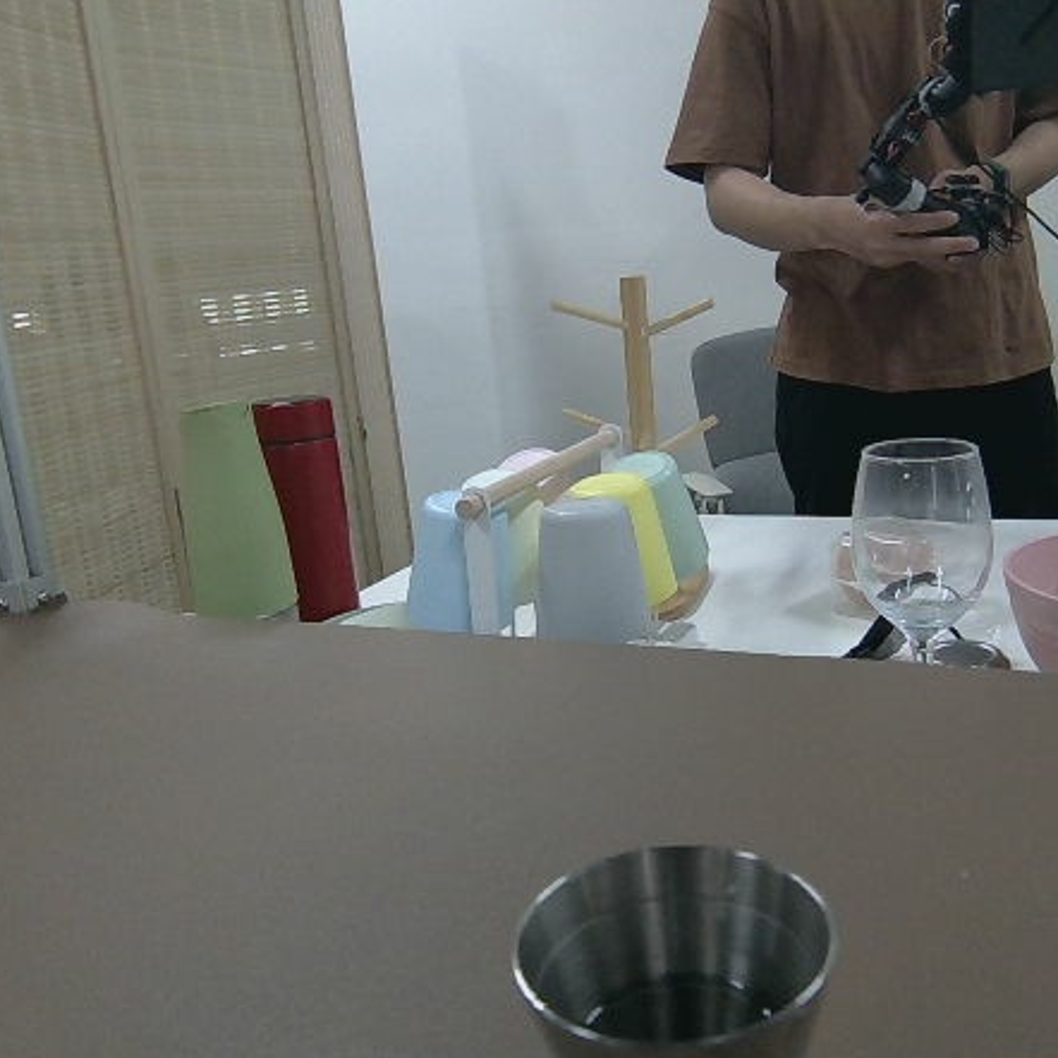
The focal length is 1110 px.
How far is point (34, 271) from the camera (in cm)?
135.8
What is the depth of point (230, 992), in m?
0.343
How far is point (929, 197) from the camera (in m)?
1.261
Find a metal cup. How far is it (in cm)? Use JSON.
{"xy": [673, 965], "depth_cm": 18.4}
